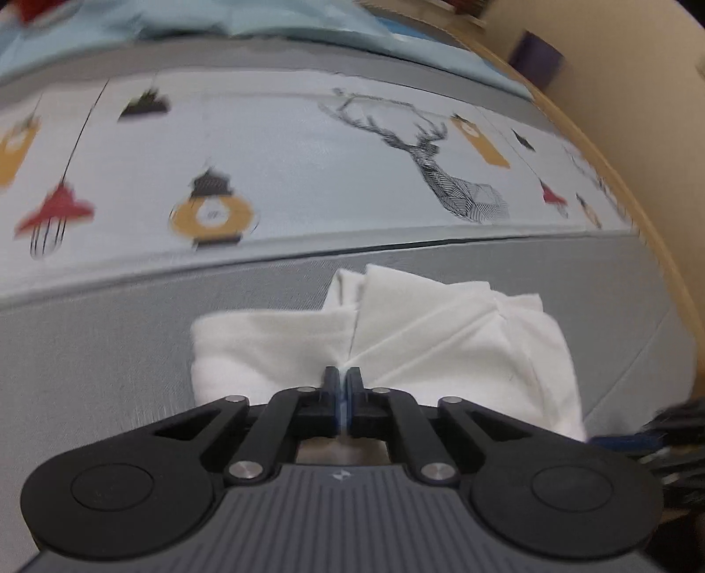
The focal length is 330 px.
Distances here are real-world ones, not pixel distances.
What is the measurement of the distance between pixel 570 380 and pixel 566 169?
1.849 feet

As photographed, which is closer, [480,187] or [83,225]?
[83,225]

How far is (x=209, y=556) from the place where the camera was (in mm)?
36

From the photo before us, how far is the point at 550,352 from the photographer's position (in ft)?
0.605

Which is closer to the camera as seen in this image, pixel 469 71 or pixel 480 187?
pixel 480 187

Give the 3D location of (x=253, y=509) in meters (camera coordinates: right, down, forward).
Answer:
(-0.017, 0.038, 0.049)

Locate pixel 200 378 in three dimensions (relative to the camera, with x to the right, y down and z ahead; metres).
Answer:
(-0.066, 0.037, 0.137)

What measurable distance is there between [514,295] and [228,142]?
29.4cm

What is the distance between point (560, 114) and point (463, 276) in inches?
34.47

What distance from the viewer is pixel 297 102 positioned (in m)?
0.326

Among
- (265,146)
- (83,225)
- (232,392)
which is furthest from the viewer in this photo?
(265,146)

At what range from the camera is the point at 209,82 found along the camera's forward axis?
309 millimetres

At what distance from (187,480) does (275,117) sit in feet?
1.100

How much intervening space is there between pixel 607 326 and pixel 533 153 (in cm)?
35.6

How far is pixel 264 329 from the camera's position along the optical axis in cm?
15.2

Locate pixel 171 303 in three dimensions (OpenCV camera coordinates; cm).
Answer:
(-10.3, 0.3, 17.5)

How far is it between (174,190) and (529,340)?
270 mm

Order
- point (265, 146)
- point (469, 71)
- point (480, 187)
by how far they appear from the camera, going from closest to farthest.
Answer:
point (265, 146)
point (480, 187)
point (469, 71)

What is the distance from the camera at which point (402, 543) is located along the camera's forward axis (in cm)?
4.2

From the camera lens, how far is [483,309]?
17.9cm

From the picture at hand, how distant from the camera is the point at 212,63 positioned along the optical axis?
33.7cm

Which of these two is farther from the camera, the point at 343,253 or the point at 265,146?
the point at 265,146

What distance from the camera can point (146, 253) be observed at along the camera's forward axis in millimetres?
185
